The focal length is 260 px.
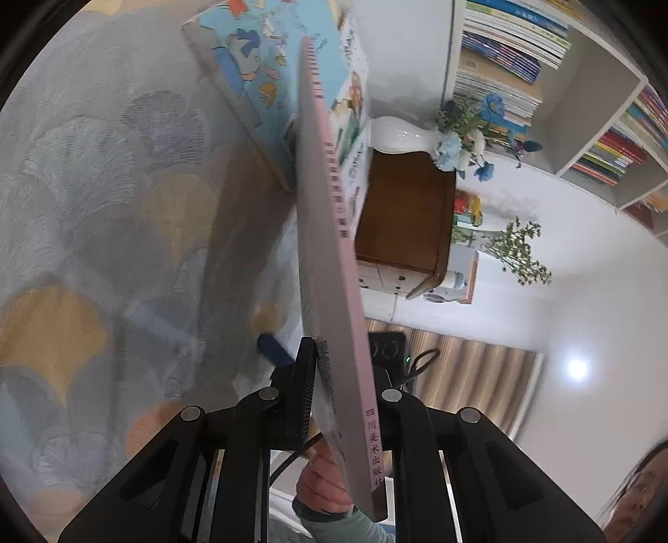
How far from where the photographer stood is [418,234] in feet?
1.984

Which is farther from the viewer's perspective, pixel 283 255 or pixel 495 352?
pixel 495 352

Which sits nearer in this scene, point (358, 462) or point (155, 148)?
point (358, 462)

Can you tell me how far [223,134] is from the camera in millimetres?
125

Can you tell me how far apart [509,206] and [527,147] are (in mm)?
474

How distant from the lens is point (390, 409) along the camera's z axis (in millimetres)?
72

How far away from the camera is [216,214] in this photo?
0.462ft

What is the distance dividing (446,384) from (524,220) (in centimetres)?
141.6

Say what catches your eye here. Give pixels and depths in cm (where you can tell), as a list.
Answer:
- light-blue book (259, 79): 13.4 cm
- pink-spined storybook (330, 259)
- patterned tablecloth (105, 200)

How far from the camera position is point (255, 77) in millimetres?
130

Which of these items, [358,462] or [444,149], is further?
[444,149]

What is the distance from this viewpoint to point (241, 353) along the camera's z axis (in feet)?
0.659

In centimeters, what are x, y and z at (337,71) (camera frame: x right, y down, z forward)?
(1.0, -27.1, 25.6)

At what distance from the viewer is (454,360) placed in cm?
176.6

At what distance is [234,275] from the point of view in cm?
17.3

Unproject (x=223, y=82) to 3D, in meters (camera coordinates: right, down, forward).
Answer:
(-0.062, -0.113, 0.107)

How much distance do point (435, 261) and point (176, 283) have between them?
579 millimetres

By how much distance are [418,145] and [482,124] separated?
0.181m
